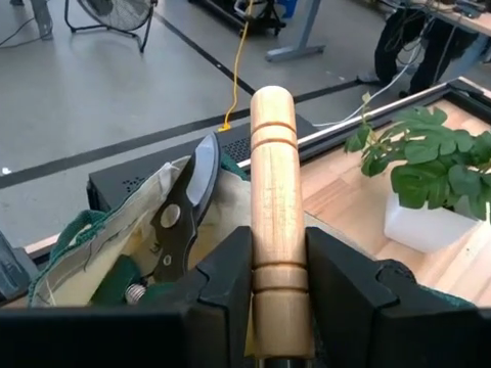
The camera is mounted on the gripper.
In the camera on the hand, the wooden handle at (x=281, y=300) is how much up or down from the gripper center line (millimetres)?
5 mm down
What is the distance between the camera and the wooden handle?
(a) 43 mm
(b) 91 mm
b
